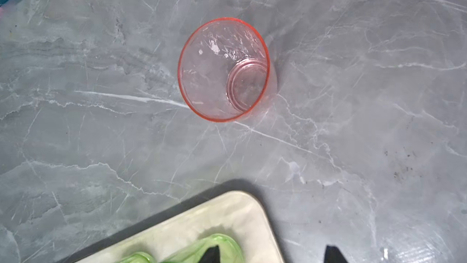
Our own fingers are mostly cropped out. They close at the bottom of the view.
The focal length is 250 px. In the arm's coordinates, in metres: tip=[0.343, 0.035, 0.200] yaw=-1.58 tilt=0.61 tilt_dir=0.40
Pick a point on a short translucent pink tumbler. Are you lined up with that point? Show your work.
Short translucent pink tumbler: pixel (223, 69)
Going straight down, the gripper lands at: (311, 182)
Gap right in the image ≈ -0.106 m
Gap up in the image ≈ 0.126 m
Image right, in the arm's axes = (cos(yaw), sin(yaw)) = (cos(-1.58), sin(-1.58)) = (-0.009, -1.000)
Image up, in the arm's axes = (-sin(yaw), cos(yaw)) = (1.000, -0.009)
Move = gap right · image right + gap up · image up = -0.106 · (-0.009, -1.000) + 0.126 · (1.000, -0.009) = (0.127, 0.105) m
Target = tip + move = (0.343, 0.035) + (0.127, 0.105) = (0.470, 0.140) m
Length of the move = √(0.127² + 0.105²) = 0.165 m
Lined up (within 0.02 m)? 0.165 ≥ 0.02, so no
